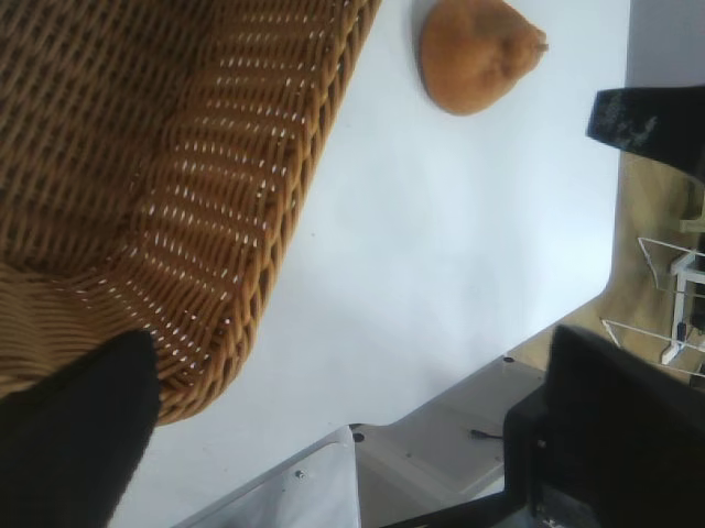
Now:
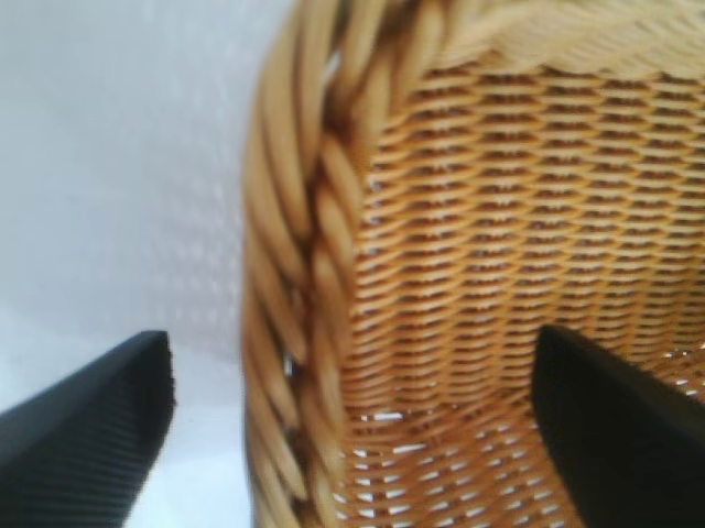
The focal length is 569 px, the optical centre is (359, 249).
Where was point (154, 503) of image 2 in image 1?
out of view
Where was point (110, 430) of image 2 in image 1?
on the gripper
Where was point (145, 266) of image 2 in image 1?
out of view
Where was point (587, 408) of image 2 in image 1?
on the gripper
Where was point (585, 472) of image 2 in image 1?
on the gripper
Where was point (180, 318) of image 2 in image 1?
out of view
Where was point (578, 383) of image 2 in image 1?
on the gripper
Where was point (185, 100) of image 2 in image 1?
out of view
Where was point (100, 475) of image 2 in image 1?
on the gripper
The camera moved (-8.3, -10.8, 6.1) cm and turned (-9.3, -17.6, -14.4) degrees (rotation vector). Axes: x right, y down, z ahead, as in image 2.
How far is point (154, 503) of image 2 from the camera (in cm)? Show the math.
In image 1: out of view, so can't triangulate
Estimated depth ≈ 19.8 cm
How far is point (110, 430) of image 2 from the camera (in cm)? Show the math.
In image 1: it moves with the camera, so can't triangulate
Estimated depth ≈ 9.6 cm
